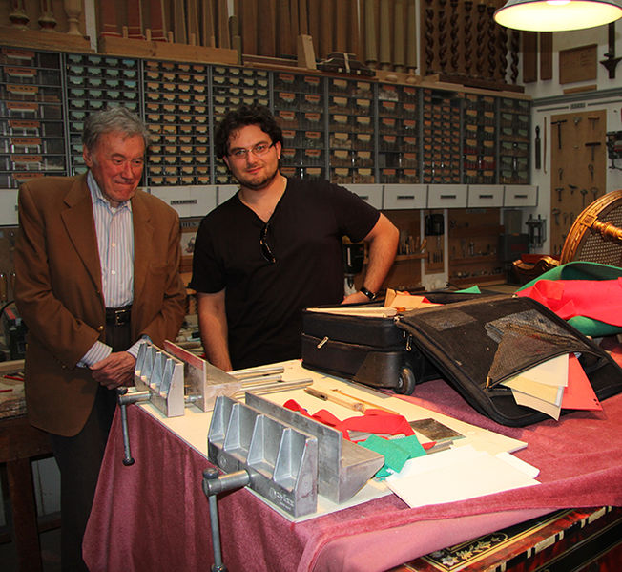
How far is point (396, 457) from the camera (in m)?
0.935
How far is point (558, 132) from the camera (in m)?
5.180
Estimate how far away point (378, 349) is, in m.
1.323
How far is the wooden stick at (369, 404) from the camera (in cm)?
124.2
